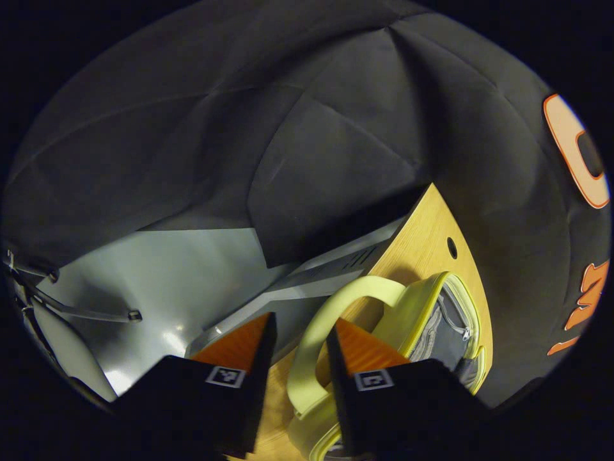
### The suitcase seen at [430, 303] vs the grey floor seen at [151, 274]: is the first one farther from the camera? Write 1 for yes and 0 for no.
0

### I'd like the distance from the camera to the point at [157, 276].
Looks like 0.653 m.

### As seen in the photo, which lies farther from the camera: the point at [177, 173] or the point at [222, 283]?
The point at [222, 283] sits farther back.

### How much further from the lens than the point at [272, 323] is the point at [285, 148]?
My estimate is 0.440 m.

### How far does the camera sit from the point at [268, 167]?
About 0.622 m from the camera.

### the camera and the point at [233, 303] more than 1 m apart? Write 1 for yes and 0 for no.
0

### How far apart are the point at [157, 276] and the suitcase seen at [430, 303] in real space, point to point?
About 0.895 m apart.

